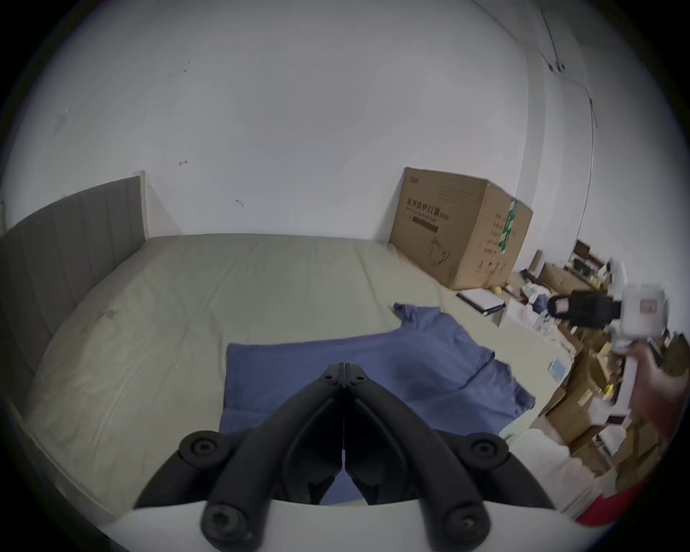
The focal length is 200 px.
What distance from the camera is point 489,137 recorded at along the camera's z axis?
1110 mm

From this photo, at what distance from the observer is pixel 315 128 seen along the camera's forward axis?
0.863m

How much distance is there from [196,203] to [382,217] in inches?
42.80

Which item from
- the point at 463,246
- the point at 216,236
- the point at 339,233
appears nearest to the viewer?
the point at 463,246

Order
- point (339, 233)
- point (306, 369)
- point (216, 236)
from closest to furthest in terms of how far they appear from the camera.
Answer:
point (306, 369), point (216, 236), point (339, 233)

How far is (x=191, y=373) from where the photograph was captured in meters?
0.285

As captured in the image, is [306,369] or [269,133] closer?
[306,369]

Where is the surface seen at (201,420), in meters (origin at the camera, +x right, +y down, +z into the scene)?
(-0.232, 0.231, 0.218)

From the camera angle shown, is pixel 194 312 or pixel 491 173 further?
pixel 491 173

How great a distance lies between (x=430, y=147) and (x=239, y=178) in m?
1.159

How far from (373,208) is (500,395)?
1.119 m

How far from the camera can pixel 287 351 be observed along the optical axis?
1.301 feet

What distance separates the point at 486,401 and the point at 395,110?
4.498ft

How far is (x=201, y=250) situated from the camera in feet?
2.431

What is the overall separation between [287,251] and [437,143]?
46.26 inches

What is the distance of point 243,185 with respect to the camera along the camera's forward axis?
892 mm

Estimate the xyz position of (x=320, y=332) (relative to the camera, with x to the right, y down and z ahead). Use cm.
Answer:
(-5.9, 13.1, 47.0)

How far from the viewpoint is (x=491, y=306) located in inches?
28.44

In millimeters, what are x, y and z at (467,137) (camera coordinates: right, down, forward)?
(885, -1015, 1086)

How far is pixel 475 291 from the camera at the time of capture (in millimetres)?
838

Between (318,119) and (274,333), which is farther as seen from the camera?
(318,119)

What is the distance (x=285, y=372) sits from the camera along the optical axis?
0.349 metres

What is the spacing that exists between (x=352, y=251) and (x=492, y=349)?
29.76 inches
